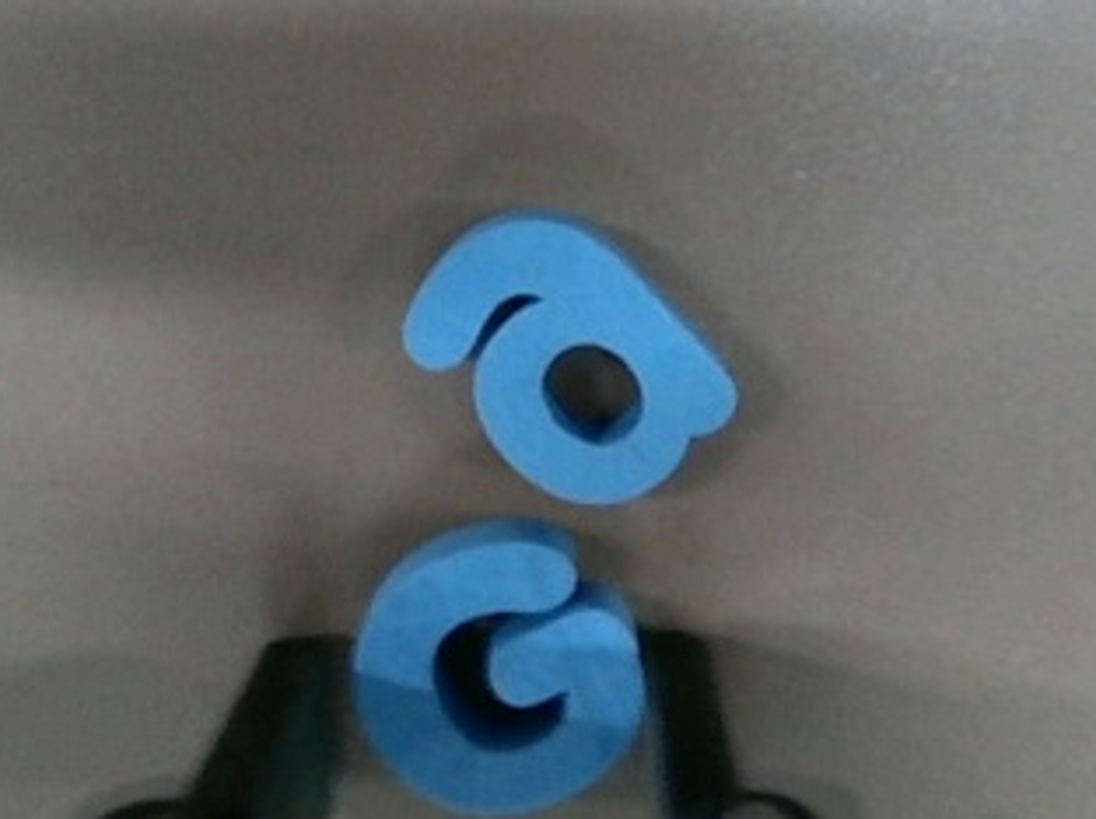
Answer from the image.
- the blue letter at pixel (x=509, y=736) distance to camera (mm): 151
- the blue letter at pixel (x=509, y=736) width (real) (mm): 30
